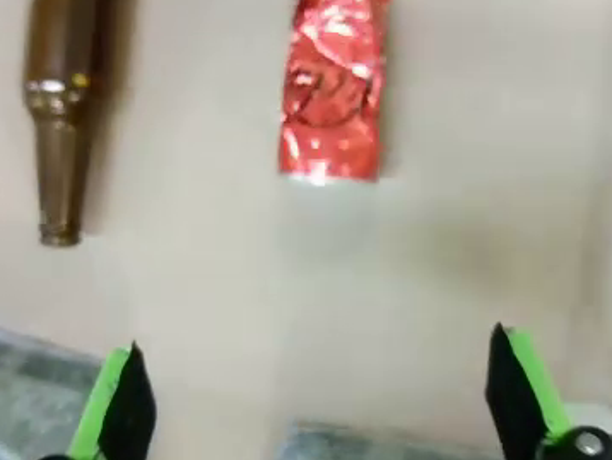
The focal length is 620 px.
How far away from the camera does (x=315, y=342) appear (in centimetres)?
34.6

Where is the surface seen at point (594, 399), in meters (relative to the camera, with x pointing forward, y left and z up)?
(0.311, -0.159, -0.094)

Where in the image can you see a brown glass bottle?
(67, 60)

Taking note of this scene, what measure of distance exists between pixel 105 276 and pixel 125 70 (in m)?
0.13

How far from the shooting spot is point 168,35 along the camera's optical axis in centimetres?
33.9

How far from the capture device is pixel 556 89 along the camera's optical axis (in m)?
0.29

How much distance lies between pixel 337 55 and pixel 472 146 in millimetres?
86

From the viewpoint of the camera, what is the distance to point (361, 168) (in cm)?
28.2

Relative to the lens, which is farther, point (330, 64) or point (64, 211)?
point (64, 211)

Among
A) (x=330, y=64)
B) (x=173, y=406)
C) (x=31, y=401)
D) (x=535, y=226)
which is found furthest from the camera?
(x=173, y=406)

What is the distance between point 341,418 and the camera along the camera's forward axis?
13.76 inches

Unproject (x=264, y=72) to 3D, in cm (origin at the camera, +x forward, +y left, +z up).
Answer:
(32.8, 2.3, 8.5)

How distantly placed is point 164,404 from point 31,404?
0.09m

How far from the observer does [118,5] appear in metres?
0.34

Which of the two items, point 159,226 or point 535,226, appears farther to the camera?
point 159,226

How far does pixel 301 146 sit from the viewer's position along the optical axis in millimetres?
283

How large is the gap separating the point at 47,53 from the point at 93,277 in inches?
5.64

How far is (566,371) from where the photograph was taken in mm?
312

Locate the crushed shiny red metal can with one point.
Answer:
(337,50)
